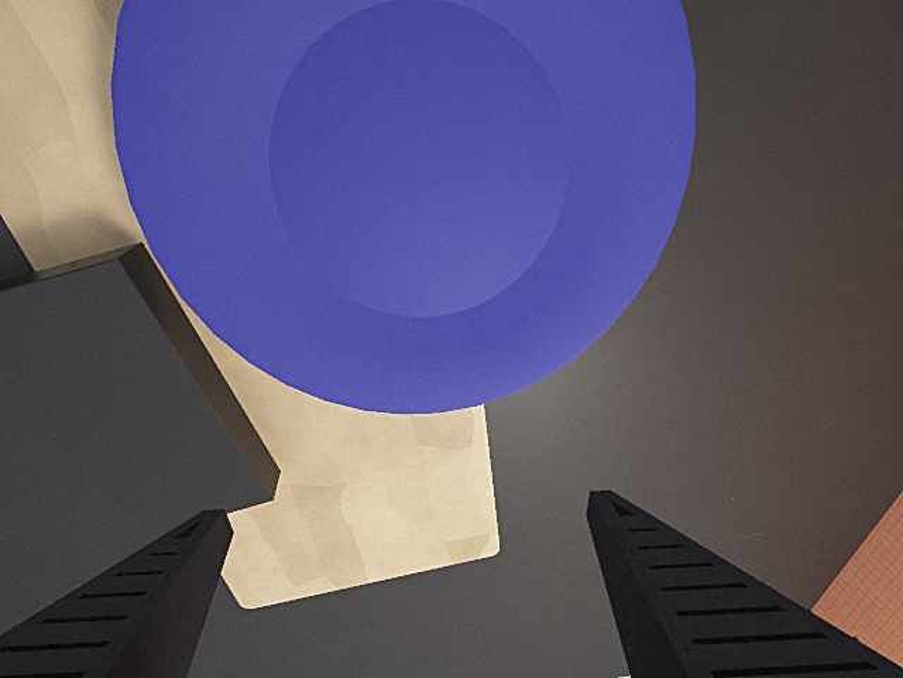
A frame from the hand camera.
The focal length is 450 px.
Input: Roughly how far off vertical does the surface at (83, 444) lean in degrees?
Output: 90°.
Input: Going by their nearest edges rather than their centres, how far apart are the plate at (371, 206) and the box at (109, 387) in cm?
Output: 1.4 centimeters.
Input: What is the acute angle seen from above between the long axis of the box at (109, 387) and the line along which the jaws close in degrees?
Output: 78°.
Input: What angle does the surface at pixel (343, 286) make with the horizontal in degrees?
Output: 1°.
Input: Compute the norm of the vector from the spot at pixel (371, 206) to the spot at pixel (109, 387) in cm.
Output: 16.6 centimeters.
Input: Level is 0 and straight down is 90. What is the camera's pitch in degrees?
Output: 60°.
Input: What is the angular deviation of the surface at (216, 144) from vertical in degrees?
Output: 68°.
